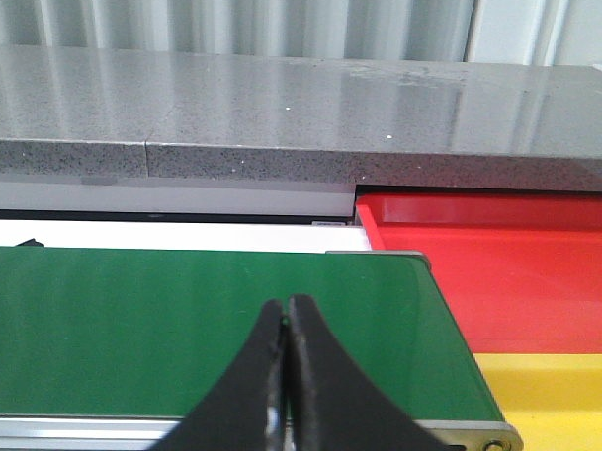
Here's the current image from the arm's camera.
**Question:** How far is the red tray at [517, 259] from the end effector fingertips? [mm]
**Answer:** 440

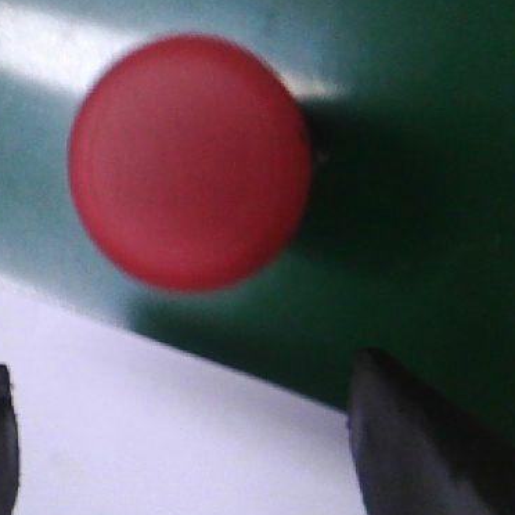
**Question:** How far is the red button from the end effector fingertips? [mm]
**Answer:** 44

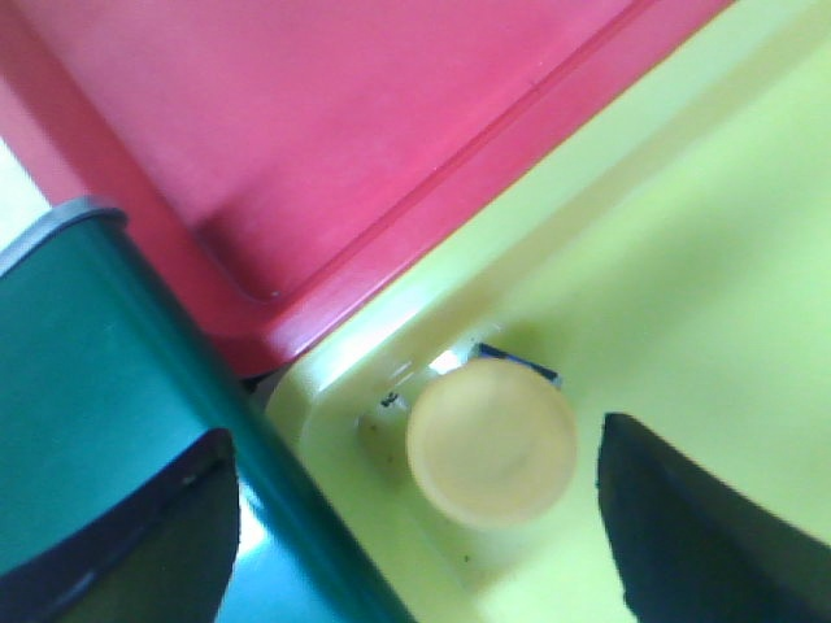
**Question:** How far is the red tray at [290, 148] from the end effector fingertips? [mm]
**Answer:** 148

